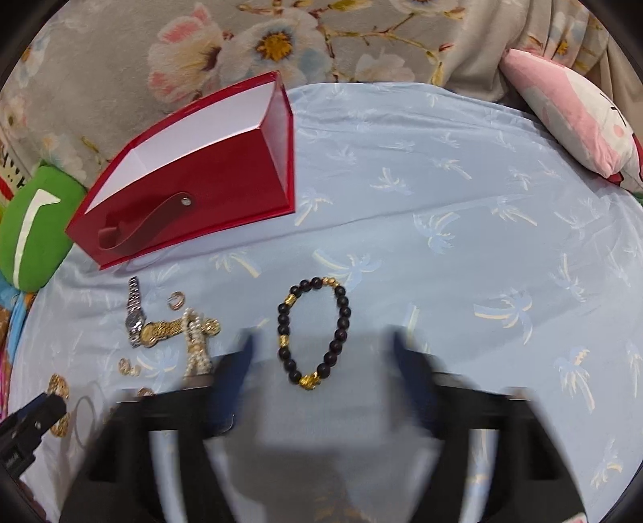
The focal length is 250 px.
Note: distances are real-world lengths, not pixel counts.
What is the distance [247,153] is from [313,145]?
0.17 metres

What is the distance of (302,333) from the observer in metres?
0.16

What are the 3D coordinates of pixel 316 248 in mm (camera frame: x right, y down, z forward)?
(-5, -17, 200)

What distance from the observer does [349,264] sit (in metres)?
0.18

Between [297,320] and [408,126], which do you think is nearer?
[297,320]

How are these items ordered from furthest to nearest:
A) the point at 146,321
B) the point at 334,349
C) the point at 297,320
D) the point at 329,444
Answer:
the point at 146,321 > the point at 297,320 > the point at 334,349 > the point at 329,444

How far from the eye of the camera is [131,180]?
34.6 centimetres

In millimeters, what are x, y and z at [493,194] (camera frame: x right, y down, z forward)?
(178, -79, 208)

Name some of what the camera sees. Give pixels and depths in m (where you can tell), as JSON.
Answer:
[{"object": "cloth", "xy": [482, 201], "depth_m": 0.204}, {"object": "pink cushion", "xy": [570, 117]}, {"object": "bead bracelet", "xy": [314, 330]}, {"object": "bangle", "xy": [60, 427]}]

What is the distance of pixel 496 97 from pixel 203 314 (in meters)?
0.68

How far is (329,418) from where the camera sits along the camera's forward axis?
0.391 feet

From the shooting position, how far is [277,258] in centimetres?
20.1

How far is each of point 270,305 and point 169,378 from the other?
0.10 m

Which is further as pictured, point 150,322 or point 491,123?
point 491,123

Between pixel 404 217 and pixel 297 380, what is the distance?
155 mm

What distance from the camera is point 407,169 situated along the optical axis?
0.838 ft

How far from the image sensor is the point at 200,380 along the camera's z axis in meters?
0.08

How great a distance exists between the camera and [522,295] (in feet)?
0.45
